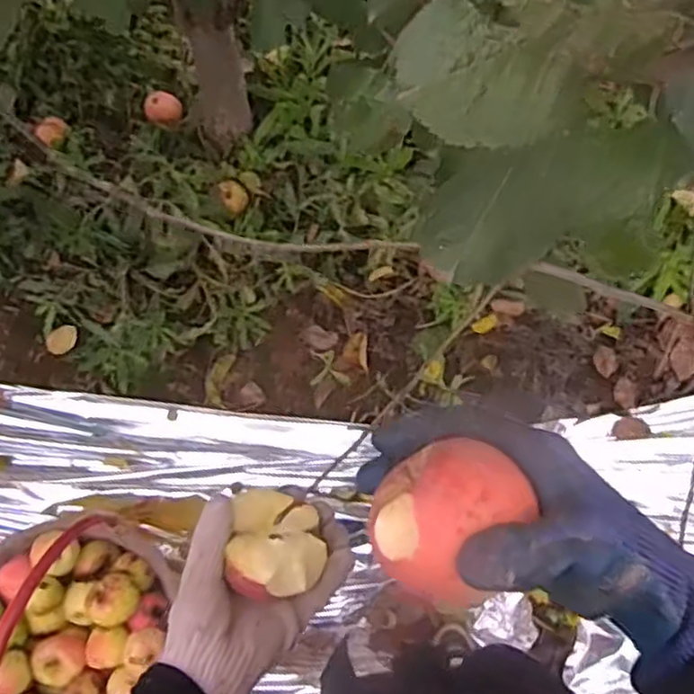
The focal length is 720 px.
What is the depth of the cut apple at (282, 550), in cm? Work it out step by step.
Edge pixels: (276, 490), (276, 598)
Physical span ≈ 7.6 cm
Span in the image = 598 - 490 = 108 px
Depth = focal length × physical span / span in the image = 720 × 7.6 / 108 = 50.7 cm
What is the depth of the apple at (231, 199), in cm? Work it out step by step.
Edge pixels: (234, 179), (234, 214)
Physical span ≈ 7.0 cm
Span in the image = 214 - 179 = 35 px
Depth = focal length × physical span / span in the image = 720 × 7.0 / 35 = 144.0 cm
